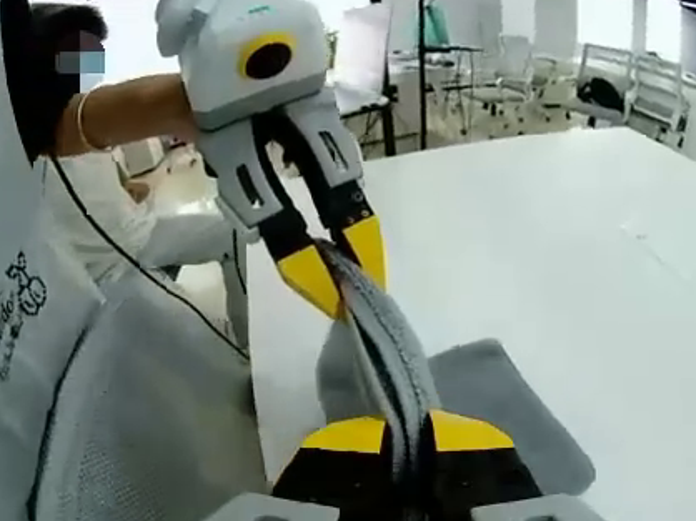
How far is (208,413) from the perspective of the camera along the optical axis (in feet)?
0.975

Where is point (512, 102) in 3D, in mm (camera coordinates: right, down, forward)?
(1491, -1498, 2810)

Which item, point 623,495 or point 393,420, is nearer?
point 393,420

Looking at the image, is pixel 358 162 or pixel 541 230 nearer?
pixel 358 162

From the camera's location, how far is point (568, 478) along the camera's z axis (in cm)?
21.0

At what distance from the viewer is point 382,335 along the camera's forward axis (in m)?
0.133

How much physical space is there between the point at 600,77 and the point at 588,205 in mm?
2320

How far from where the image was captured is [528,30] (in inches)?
124.08

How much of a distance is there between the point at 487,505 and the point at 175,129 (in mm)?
261

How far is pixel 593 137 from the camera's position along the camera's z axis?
2.594ft

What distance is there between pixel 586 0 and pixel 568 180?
17.490ft

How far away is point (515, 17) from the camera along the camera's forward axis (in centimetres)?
324.6

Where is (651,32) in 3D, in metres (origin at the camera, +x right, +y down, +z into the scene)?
(4.831, -3.879, 3.227)

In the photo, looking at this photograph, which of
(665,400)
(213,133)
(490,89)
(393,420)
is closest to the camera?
(393,420)

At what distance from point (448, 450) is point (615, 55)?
3.292 meters

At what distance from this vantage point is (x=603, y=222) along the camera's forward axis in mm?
477

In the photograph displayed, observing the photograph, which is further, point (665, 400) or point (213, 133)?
point (665, 400)

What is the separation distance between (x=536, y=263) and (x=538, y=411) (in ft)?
0.737

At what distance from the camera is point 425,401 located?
0.376 ft

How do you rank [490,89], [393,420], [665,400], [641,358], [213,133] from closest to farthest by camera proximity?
[393,420]
[213,133]
[665,400]
[641,358]
[490,89]

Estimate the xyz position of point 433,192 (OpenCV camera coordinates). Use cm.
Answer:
(15.6, -12.6, 62.7)

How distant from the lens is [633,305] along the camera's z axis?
1.090ft

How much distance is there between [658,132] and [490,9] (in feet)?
10.666
